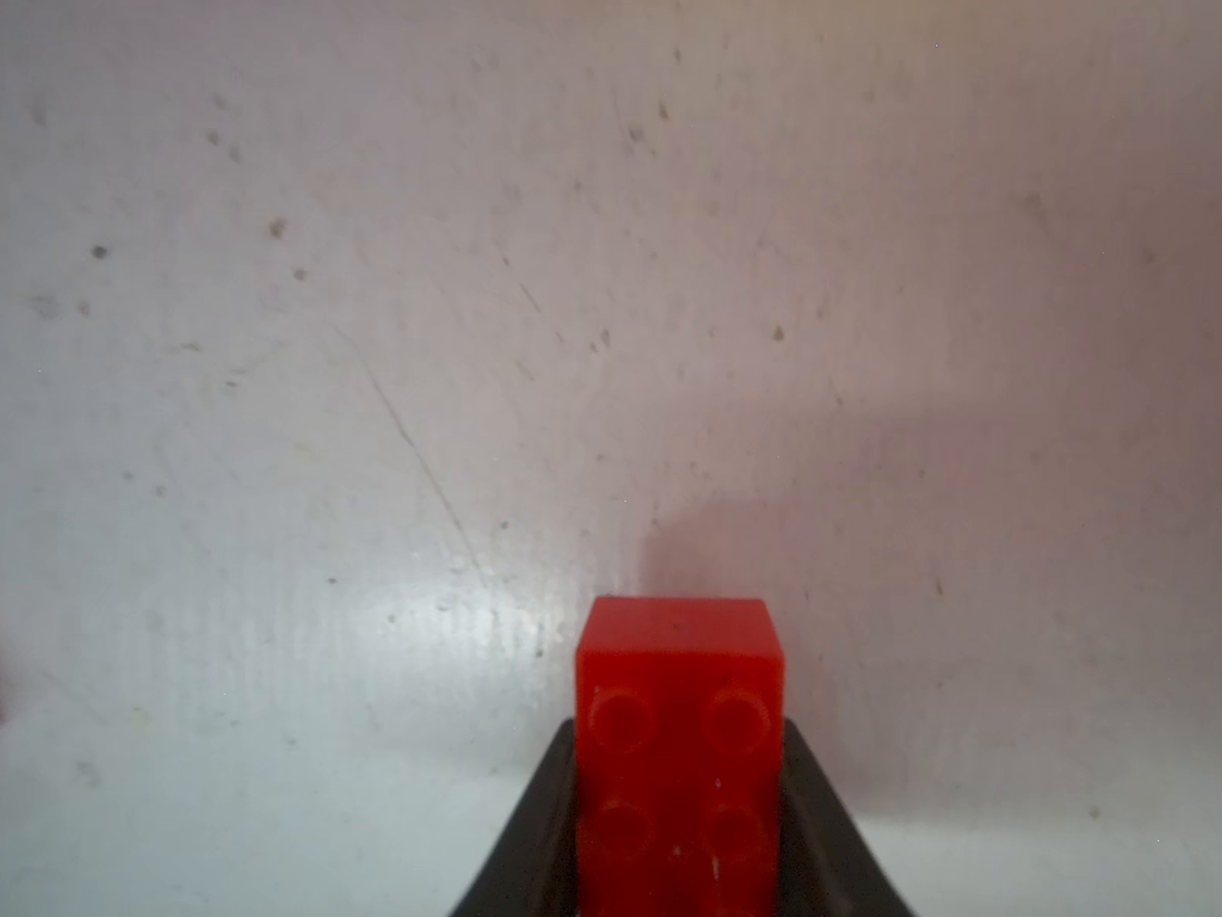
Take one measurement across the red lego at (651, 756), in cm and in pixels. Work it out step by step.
True size: about 3.1 cm
Endpoints: (576, 756), (781, 756)
Apparent size = 781 - 576 = 205 px
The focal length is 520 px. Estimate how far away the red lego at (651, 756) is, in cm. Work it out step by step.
Distance = focal length * true size / apparent size = 520 * 3.1 / 205 = 7.9 cm
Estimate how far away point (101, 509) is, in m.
0.11
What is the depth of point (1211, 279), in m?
0.10
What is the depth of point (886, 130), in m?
0.10
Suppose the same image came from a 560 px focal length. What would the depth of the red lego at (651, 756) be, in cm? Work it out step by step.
Distance = focal length * true size / apparent size = 560 * 3.1 / 205 = 8.5 cm
